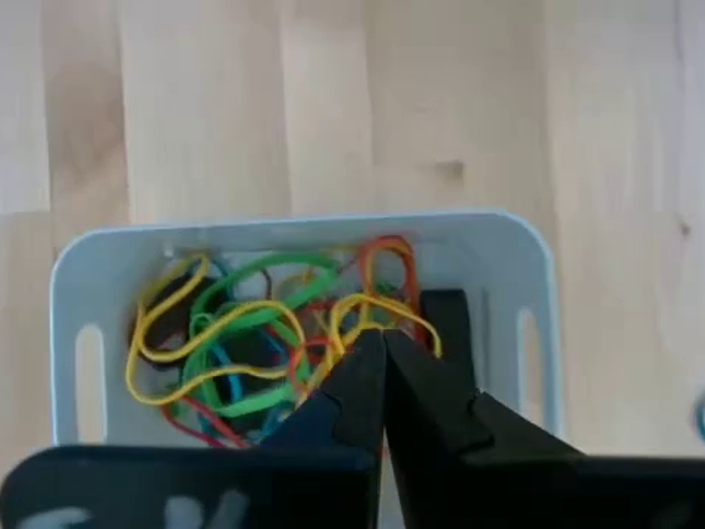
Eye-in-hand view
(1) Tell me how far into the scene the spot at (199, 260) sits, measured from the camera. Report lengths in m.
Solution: 0.251 m.
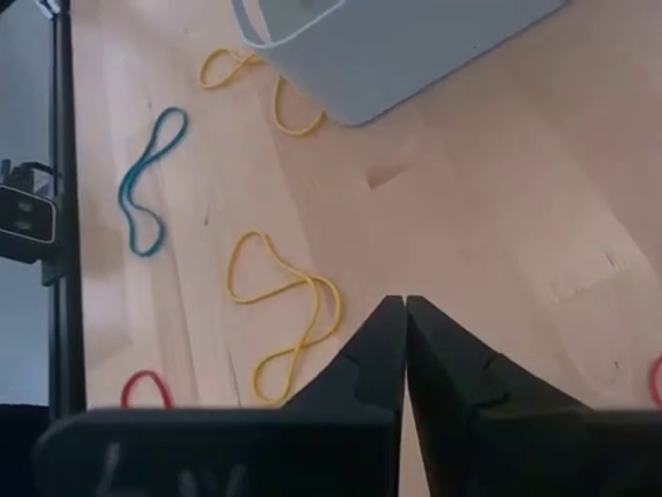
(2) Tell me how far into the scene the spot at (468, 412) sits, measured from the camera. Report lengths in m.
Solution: 0.062 m.
